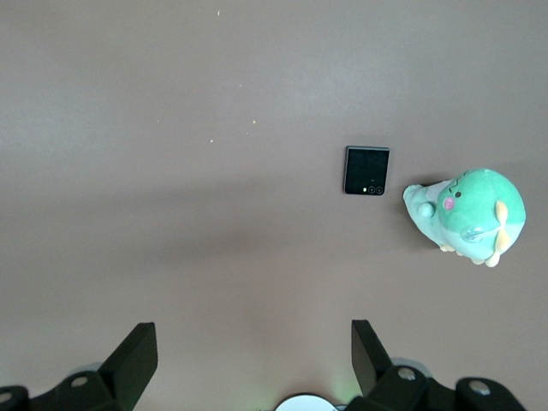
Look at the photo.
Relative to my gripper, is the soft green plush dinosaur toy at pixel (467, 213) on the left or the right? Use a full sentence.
To line up with the soft green plush dinosaur toy at pixel (467, 213), the gripper must shift right.
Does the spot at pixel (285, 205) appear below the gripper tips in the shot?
No.
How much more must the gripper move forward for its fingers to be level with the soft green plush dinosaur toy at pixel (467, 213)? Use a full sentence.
To be level with the soft green plush dinosaur toy at pixel (467, 213), the gripper must still advance 10.5 inches.
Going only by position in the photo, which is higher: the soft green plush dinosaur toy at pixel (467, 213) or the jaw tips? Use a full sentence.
In the photo, the soft green plush dinosaur toy at pixel (467, 213) appears higher than the jaw tips.
